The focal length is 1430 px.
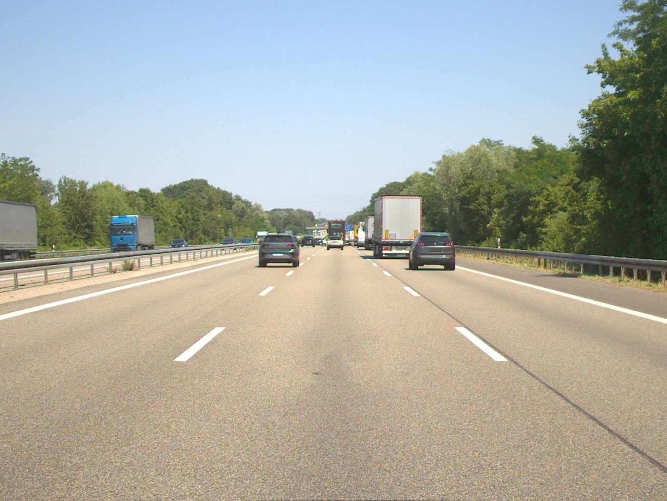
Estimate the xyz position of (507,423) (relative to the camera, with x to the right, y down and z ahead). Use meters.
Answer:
(1.40, 1.37, 11.46)

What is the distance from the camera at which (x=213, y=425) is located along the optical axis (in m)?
11.3

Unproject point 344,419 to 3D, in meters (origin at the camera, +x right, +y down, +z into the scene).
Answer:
(0.10, 1.37, 11.65)

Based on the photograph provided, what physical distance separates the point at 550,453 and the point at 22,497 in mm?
3697

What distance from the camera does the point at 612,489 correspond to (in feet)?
27.7

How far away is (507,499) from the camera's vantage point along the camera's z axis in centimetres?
826

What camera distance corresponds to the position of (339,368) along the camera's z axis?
52.2 ft

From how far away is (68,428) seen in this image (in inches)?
437

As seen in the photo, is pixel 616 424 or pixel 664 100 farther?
pixel 664 100

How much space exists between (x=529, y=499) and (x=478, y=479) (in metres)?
0.68

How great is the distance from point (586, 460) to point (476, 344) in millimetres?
9963

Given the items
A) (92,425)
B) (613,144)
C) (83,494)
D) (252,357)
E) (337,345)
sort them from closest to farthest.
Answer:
(83,494) → (92,425) → (252,357) → (337,345) → (613,144)

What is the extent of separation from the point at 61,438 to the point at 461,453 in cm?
297

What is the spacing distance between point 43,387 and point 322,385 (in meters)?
2.73

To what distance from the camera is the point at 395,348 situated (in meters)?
18.7

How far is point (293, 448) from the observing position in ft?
33.1

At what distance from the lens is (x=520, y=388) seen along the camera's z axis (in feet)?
46.2

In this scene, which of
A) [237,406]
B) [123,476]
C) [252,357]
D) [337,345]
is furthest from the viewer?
[337,345]

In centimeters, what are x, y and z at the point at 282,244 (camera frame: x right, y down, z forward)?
(-224, -26, 6332)

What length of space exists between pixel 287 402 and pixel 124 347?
6435mm

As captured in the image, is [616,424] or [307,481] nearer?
[307,481]

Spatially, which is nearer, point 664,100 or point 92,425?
point 92,425

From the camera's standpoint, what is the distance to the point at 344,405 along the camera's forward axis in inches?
495
